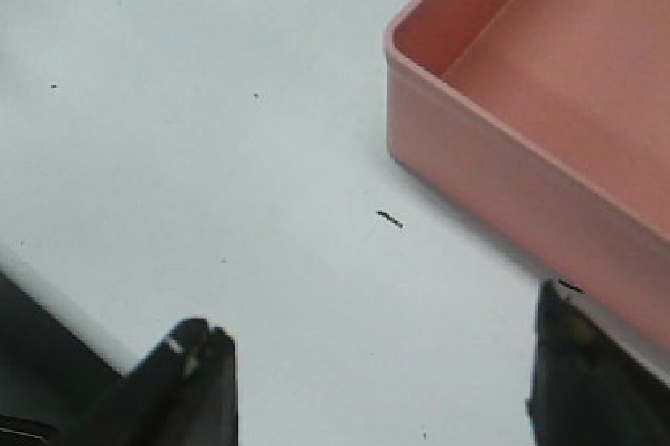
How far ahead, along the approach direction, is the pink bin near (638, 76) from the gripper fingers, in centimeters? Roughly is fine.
The pink bin near (638, 76): 35 cm.
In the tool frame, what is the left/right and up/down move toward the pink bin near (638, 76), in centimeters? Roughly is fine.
The gripper should go 15 cm right and 5 cm down.
